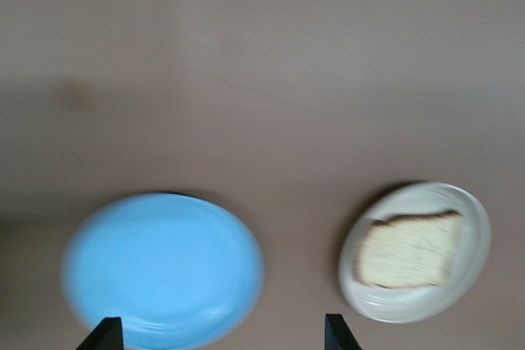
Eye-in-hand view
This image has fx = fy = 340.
Please find the distance between the bread slice and the gripper's fingertips. (in cm) Round it.
Answer: approx 34 centimetres
how much left or right till im lined up with the blue plate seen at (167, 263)
(in cm) Round it.
Answer: 8 centimetres left, more or less.
How far in front of the end effector tip, along its axis, is the blue plate? (in cm) Round it.
Answer: 22 centimetres or so.
